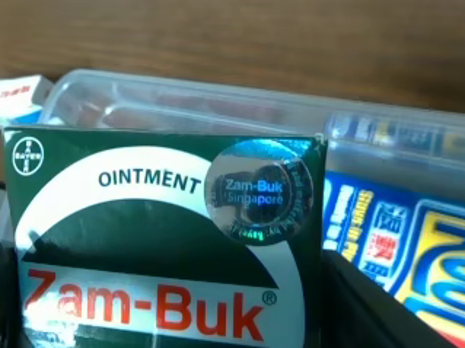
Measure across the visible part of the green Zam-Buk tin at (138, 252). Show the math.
Physical span ~ 5.3 cm
Edges: (18, 252), (319, 252)
Span in pixels = 319 - 18 = 301 px
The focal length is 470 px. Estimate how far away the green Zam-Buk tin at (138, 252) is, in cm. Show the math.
Depth = focal length * physical span / span in pixels = 470 * 5.3 / 301 = 8.3 cm
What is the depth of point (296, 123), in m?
0.19
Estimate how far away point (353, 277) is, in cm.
8.0
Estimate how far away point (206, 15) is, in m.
0.35
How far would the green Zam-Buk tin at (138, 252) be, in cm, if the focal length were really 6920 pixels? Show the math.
Depth = focal length * physical span / span in pixels = 6920 * 5.3 / 301 = 121.8 cm
